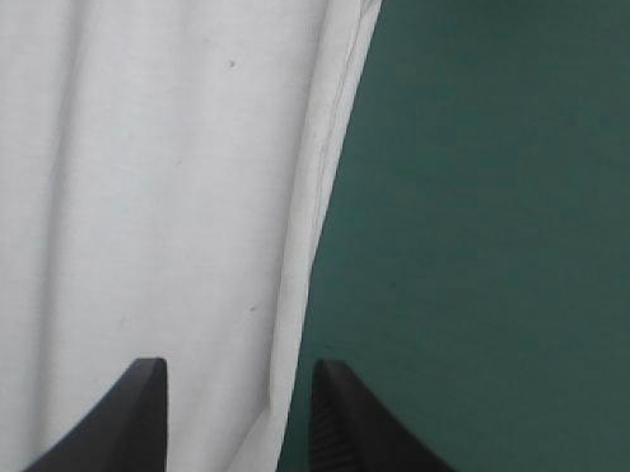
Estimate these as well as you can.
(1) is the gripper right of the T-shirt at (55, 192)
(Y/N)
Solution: Y
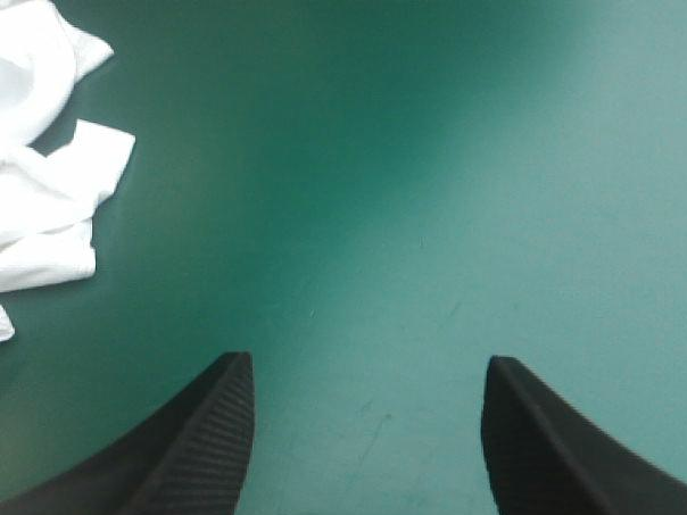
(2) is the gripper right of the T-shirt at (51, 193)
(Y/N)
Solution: Y
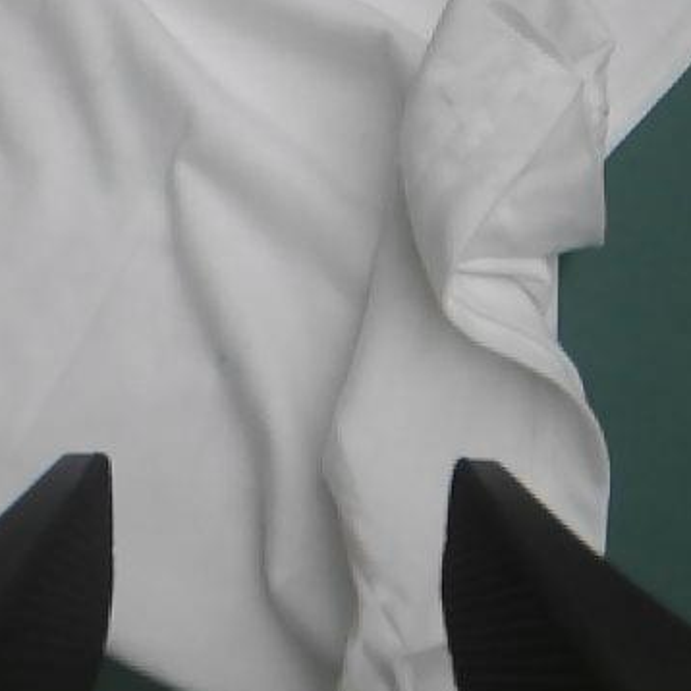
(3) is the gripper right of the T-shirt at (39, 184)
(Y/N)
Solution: Y
